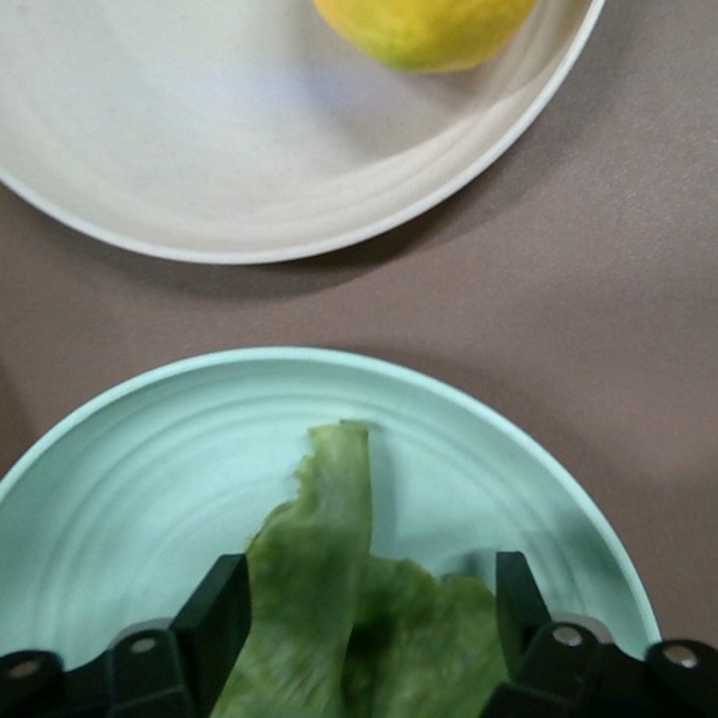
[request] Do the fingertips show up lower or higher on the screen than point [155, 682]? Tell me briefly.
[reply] In the picture, the fingertips appear higher than point [155, 682].
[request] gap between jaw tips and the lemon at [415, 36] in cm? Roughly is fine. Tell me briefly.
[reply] Roughly 14 centimeters.
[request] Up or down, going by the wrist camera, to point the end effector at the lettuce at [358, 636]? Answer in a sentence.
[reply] I'd say down.
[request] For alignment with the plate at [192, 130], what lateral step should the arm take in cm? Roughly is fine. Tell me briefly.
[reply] Approximately 5 centimeters left.
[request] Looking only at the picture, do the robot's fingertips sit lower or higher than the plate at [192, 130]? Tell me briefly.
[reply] In the picture, the robot's fingertips appear lower than the plate at [192, 130].
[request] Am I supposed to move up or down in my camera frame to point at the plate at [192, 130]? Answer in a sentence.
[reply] The gripper should go up.
